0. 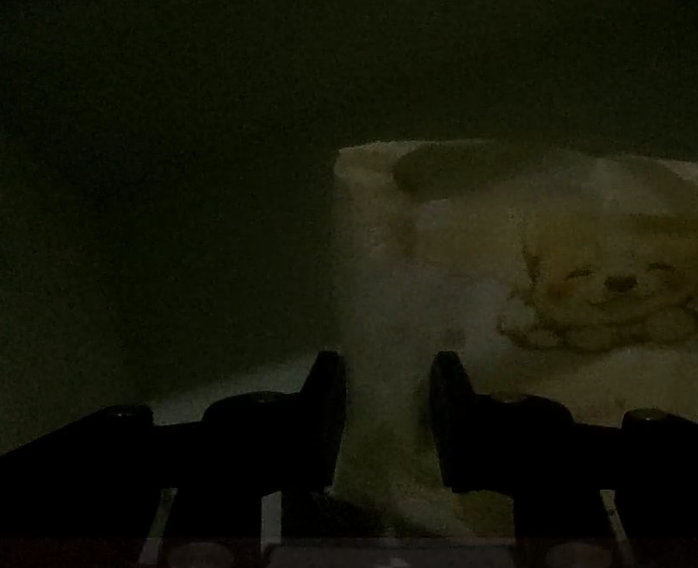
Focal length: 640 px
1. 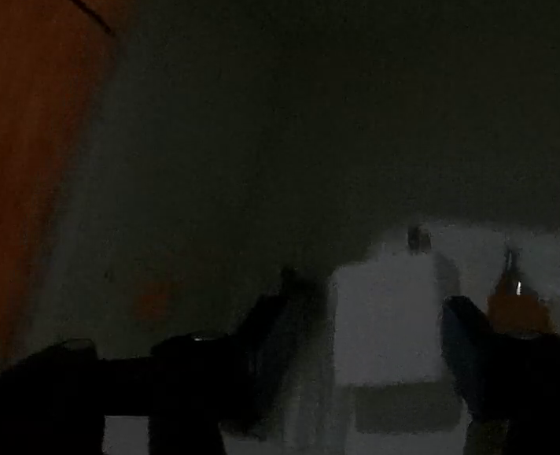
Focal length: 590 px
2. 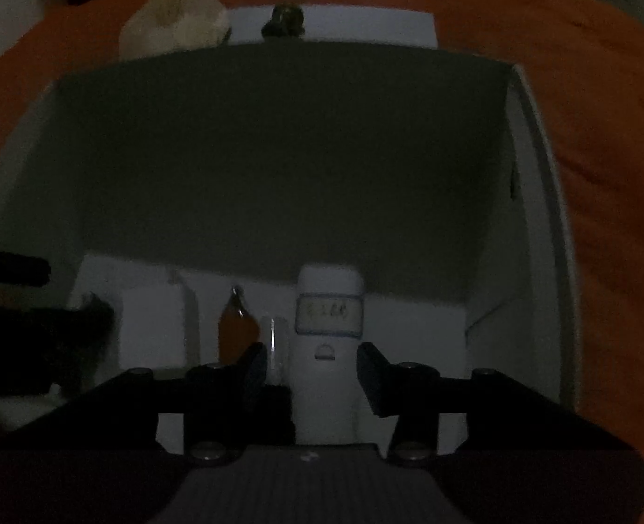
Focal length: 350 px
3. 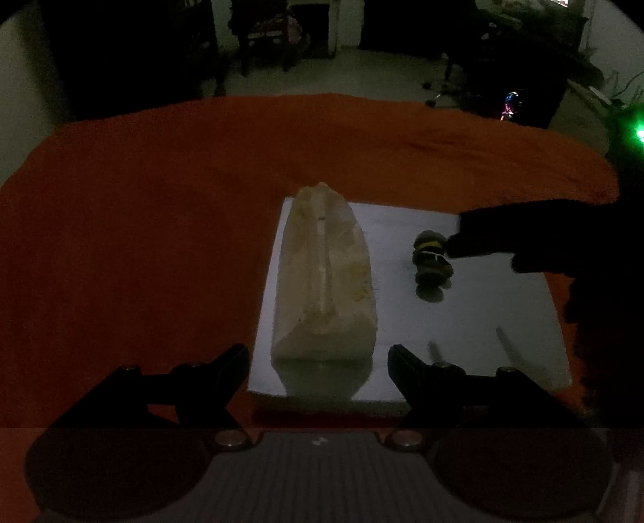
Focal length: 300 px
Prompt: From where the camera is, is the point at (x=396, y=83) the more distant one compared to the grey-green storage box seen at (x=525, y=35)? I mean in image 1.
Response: yes

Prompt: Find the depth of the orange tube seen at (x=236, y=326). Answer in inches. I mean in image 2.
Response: 8.6in

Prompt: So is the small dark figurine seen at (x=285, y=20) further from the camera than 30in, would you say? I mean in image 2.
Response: no

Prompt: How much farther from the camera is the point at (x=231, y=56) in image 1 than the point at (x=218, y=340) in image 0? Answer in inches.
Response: 4.7in

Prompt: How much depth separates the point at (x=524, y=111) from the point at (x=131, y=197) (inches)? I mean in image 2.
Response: 5.5in

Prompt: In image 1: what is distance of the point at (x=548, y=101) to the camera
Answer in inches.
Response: 10.5in

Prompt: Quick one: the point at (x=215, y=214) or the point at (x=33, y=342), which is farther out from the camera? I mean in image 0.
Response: the point at (x=215, y=214)

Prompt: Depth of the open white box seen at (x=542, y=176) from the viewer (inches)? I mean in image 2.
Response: 5.4in

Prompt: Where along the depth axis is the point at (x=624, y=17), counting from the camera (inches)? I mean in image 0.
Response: 10.4in

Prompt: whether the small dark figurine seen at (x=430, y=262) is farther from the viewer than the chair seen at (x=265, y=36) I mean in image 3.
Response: no

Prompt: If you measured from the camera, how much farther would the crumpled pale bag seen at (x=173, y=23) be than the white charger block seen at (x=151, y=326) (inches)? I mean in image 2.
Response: 3.5in

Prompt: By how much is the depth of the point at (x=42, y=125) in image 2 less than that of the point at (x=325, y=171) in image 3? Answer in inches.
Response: 9.9in

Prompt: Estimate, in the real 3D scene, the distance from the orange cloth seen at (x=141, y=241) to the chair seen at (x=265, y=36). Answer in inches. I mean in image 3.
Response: 92.9in

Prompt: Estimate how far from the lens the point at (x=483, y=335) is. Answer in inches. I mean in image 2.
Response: 7.7in

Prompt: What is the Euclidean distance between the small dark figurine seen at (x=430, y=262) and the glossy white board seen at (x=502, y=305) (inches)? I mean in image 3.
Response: 4.1in

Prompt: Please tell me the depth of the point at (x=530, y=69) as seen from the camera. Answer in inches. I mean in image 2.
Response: 13.2in

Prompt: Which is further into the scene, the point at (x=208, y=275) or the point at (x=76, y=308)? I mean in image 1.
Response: the point at (x=208, y=275)

